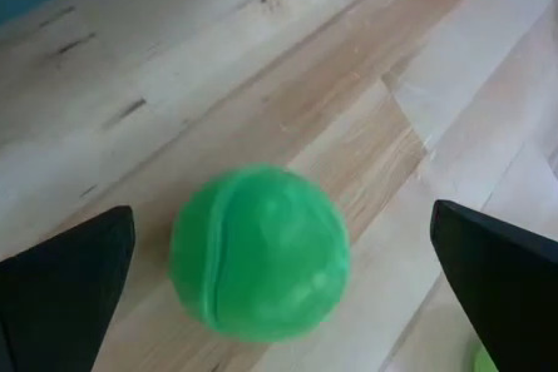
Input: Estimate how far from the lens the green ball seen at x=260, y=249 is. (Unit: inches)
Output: 4.2 inches.
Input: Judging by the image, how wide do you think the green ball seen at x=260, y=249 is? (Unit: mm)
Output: 54 millimetres.
